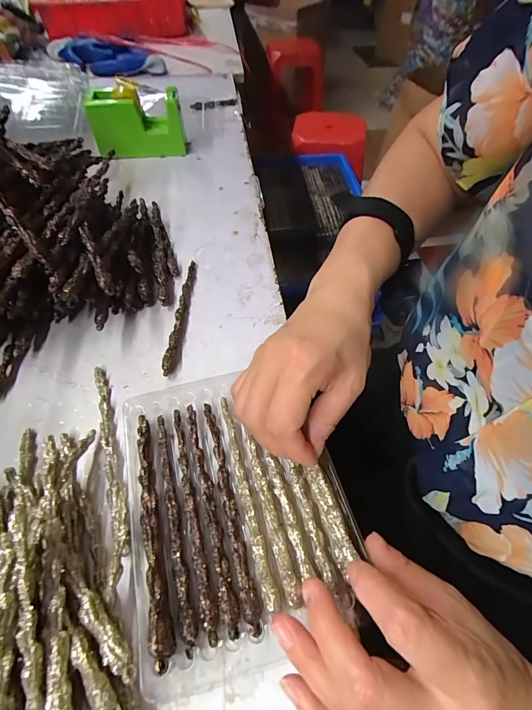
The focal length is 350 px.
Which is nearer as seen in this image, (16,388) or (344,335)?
(344,335)

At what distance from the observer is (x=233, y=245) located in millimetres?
424

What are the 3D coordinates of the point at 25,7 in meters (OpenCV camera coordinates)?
(-0.521, -0.752, 0.771)

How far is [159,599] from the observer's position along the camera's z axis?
0.203 metres

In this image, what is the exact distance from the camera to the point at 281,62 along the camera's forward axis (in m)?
1.804

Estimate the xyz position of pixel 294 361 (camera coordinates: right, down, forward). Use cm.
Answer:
(1.8, 0.4, 21.8)

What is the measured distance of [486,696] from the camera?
15.3 cm

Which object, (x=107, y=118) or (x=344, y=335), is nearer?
(x=344, y=335)

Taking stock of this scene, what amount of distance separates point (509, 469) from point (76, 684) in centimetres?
25.7

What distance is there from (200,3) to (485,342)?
1328 mm

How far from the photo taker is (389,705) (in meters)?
0.154

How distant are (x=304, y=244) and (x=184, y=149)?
1.787 feet

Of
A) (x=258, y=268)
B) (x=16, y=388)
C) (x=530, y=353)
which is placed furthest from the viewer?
(x=258, y=268)

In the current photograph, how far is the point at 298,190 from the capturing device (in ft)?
3.703

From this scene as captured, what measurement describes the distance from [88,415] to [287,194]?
1027 mm

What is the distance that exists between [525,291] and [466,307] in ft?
0.110

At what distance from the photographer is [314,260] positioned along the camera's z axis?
1.069 meters

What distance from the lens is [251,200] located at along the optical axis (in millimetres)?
481

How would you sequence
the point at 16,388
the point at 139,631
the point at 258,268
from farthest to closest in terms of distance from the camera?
the point at 258,268
the point at 16,388
the point at 139,631

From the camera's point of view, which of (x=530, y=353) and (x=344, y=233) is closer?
(x=530, y=353)

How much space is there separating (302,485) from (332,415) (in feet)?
0.186

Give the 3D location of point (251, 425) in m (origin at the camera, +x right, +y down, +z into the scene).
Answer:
(-0.009, 0.046, 0.233)

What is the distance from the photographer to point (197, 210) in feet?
1.506
